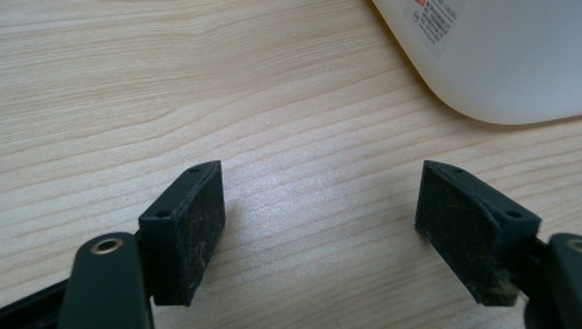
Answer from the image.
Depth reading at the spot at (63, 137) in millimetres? 160 millimetres
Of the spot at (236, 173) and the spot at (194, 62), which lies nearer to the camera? The spot at (236, 173)
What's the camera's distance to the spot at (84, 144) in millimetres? 159 millimetres
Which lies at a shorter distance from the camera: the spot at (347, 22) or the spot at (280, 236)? The spot at (280, 236)
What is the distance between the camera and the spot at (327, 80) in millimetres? 184 millimetres
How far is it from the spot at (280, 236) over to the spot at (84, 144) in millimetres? 117 millimetres
